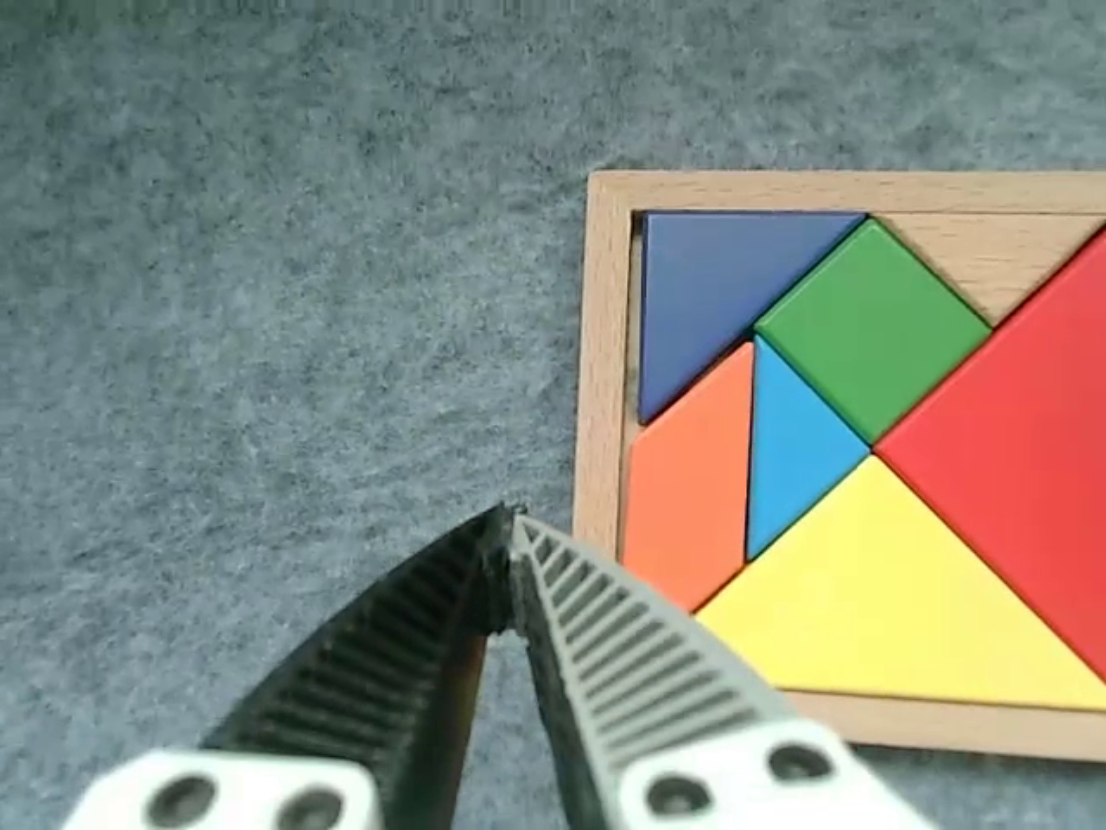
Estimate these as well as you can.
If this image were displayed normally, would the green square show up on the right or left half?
right
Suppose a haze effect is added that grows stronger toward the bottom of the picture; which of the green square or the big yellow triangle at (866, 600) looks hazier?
the big yellow triangle
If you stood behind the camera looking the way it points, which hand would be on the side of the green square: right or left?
right
